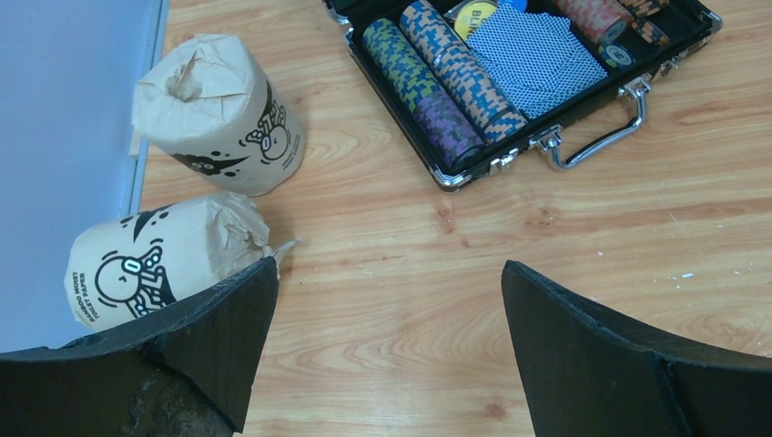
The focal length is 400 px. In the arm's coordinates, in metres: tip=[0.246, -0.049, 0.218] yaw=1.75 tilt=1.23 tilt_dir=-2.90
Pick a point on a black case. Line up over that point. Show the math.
Black case: at (690, 23)
Spot straight below the gripper: (427, 321)
Offset right in the image ≈ 0.256 m
Offset up in the image ≈ 0.270 m
Image right, in the arm's axes = (cos(yaw), sin(yaw)) = (cos(1.75), sin(1.75)) = (-0.178, 0.984)
Image up, in the arm's axes = (-sin(yaw), cos(yaw)) = (-0.984, -0.178)
Move = offset right * image right + offset up * image up = 0.256 * (-0.178, 0.984) + 0.270 * (-0.984, -0.178) = (-0.311, 0.204) m
Goal = tip + move = (0.246, -0.049) + (-0.311, 0.204) = (-0.065, 0.155) m
Distance to move = sqrt((-0.311)^2 + 0.204^2) = 0.372 m
Lined up before moving (within 0.02 m)? 0.372 >= 0.02, so no
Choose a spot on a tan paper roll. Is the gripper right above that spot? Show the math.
Tan paper roll: at (148, 259)
Spot straight below the gripper: (427, 321)
Offset right in the image ≈ -0.195 m
Offset up in the image ≈ 0.033 m
Image right, in the arm's axes = (cos(yaw), sin(yaw)) = (cos(1.75), sin(1.75)) = (-0.178, 0.984)
Image up, in the arm's axes = (-sin(yaw), cos(yaw)) = (-0.984, -0.178)
Move = offset right * image right + offset up * image up = -0.195 * (-0.178, 0.984) + 0.033 * (-0.984, -0.178) = (0.002, -0.198) m
Goal = tip + move = (0.246, -0.049) + (0.002, -0.198) = (0.248, -0.247) m
Distance to move = sqrt(0.002^2 + (-0.198)^2) = 0.198 m
Lined up (within 0.02 m)? 0.198 >= 0.02, so no
